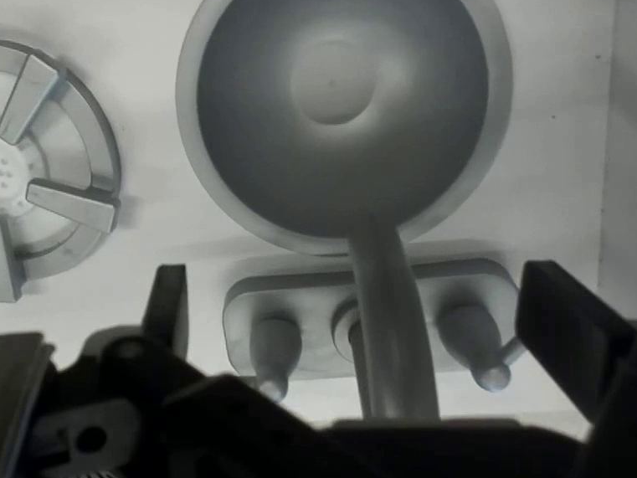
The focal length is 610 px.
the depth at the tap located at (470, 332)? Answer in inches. around 12.8 in
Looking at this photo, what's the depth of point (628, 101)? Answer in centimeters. around 29.3 cm
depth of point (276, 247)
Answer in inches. around 14.0 in
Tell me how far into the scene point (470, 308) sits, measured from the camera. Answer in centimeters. around 33.4 cm
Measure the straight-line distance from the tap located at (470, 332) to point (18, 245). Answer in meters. around 0.260 m
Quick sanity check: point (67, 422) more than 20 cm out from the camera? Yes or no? no
